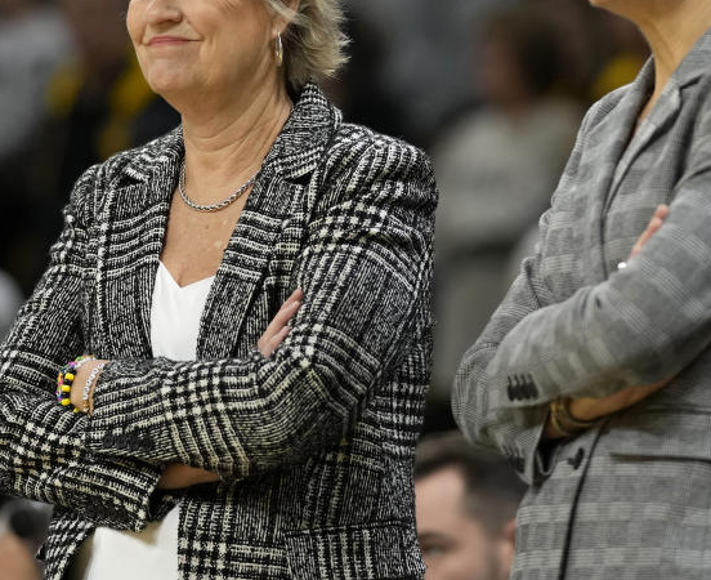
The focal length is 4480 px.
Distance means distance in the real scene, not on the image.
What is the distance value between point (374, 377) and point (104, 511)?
0.41 metres

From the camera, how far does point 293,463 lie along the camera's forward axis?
232 inches

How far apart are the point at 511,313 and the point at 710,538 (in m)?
0.77

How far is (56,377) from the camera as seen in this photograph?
251 inches

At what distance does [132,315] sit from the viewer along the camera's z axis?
6249 mm

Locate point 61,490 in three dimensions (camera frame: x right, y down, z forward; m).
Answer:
(-0.40, 0.27, 6.04)

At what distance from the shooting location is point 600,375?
5.31 meters

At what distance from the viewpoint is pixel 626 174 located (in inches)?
225

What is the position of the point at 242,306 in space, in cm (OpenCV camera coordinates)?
(-15, 2, 608)

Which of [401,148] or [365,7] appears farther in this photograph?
[365,7]

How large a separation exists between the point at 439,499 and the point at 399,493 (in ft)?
8.53

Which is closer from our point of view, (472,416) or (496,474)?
(472,416)

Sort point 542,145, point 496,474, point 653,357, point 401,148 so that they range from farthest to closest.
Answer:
point 542,145, point 496,474, point 401,148, point 653,357

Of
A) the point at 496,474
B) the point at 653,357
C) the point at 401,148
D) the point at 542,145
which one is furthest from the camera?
the point at 542,145

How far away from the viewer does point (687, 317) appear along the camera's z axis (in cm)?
523

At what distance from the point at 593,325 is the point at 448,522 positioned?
3.29m

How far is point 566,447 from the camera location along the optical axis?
559 centimetres

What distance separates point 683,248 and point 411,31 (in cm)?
1172

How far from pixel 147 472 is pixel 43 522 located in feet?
9.13

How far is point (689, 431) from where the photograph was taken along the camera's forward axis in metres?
5.33

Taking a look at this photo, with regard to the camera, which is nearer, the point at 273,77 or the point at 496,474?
the point at 273,77

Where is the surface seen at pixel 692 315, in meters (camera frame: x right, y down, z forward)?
(0.39, 0.03, 5.24)

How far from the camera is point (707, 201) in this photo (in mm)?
5333
